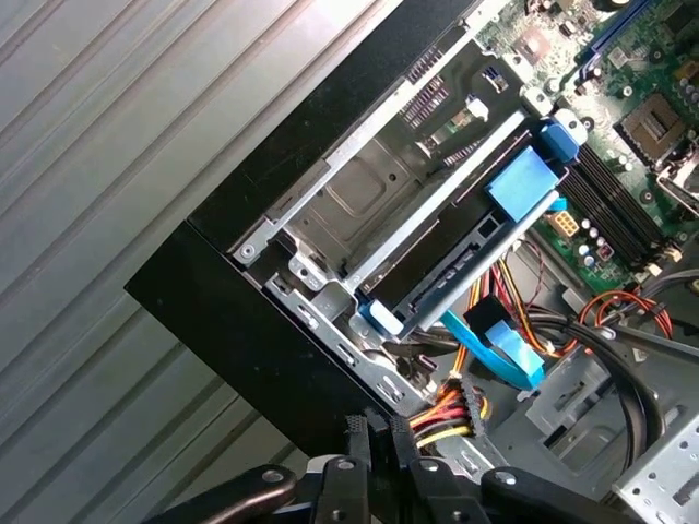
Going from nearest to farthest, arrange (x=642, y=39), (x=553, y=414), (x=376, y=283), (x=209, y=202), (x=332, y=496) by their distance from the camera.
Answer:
(x=332, y=496), (x=209, y=202), (x=376, y=283), (x=553, y=414), (x=642, y=39)

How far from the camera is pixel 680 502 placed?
0.641 ft

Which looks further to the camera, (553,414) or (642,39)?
(642,39)

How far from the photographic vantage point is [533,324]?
30.1 cm

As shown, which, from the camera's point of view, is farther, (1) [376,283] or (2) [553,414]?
(2) [553,414]

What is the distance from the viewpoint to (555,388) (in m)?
0.30

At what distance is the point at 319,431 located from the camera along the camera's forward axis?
168 millimetres

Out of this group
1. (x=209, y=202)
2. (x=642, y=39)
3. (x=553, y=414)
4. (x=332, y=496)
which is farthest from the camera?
(x=642, y=39)

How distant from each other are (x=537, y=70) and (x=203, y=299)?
0.969 ft

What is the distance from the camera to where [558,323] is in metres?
0.30

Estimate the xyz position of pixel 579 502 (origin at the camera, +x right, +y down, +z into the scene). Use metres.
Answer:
(0.051, 0.052, 0.095)

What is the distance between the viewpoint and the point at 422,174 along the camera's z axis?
0.33 meters

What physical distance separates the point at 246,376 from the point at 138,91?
259mm

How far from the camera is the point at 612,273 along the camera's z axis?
0.34m

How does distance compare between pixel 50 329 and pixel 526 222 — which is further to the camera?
pixel 50 329

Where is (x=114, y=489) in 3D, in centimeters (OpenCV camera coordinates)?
(-18.8, 17.8, 34.2)

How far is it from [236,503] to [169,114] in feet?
1.00

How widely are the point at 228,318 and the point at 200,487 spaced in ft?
0.84

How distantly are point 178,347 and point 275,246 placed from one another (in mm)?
213

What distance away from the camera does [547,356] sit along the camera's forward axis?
0.32 meters

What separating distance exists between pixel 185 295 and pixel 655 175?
0.35 m

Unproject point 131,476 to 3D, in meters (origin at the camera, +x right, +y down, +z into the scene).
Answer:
(-0.175, 0.167, 0.342)

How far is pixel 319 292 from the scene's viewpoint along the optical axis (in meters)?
0.19
